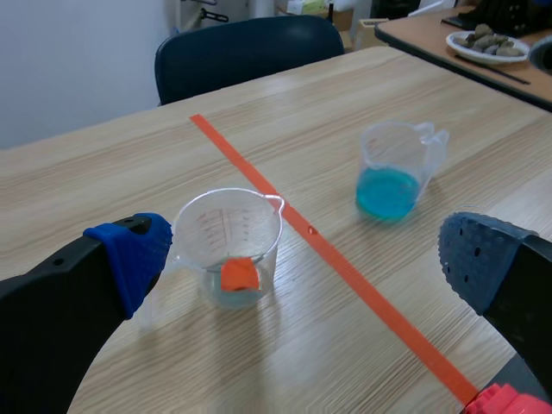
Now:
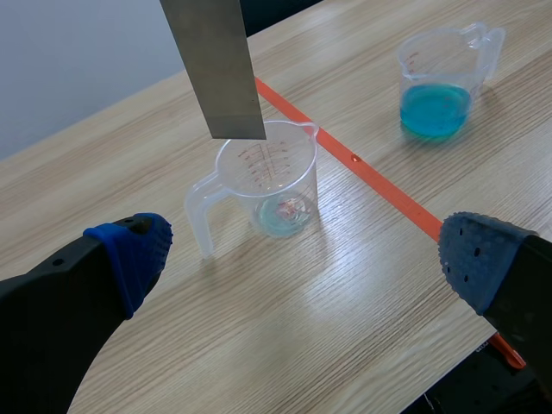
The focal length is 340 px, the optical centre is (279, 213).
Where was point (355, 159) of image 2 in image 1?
[312, 231]
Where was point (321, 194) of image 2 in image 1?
[276, 265]
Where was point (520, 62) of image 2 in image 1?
[456, 158]
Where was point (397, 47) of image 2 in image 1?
[353, 127]
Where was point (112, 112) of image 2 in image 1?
[52, 144]
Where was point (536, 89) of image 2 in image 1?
[470, 184]
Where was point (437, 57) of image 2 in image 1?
[392, 145]
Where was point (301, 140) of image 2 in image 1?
[265, 210]
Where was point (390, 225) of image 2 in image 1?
[344, 304]
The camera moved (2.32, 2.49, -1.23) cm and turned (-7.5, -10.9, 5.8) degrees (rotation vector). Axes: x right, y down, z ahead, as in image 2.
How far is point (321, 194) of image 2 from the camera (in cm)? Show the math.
Same point in image 1: (276, 265)
Lens distortion: small
Without the rotation = (276, 265) rotated by (7.5, 10.9, -5.8) degrees = (344, 217)
Disparity in x = 344 - 321 = 23 px
Pixels from centre = 344 - 279 = 65 px
Depth = (focal length * move right - pixels from centre * move ahead) / disparity = (340 * 2.32 - 65 * (-1.23)) / 23 = (788.8 - (-79.95)) / 23 = 868.75 / 23 = 37.8 cm
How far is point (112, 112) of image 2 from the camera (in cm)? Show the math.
Same point in image 1: (52, 144)
Lens distortion: small
Without the rotation = (52, 144) rotated by (7.5, 10.9, -5.8) degrees = (124, 125)
Disparity in y = 125 - 112 = 13 px
Pixels from centre = 125 - 213 = -88 px
Depth = (focal length * move down - pixels from centre * move ahead) / disparity = (340 * 2.49 - (-88) * (-1.23)) / 13 = (846.6 - 108.24) / 13 = 738.36 / 13 = 56.8 cm
